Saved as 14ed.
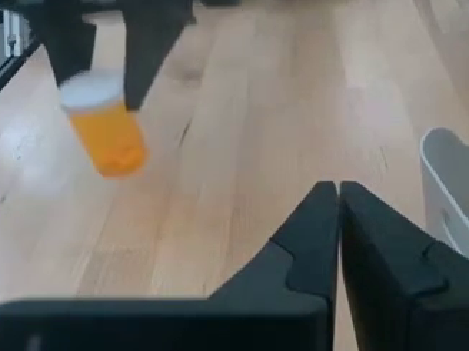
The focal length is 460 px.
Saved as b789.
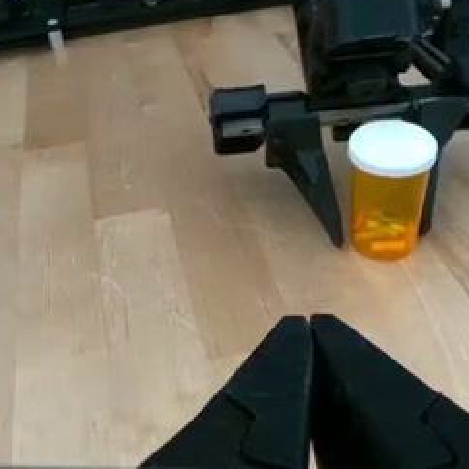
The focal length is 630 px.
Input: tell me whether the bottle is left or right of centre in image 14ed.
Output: Left
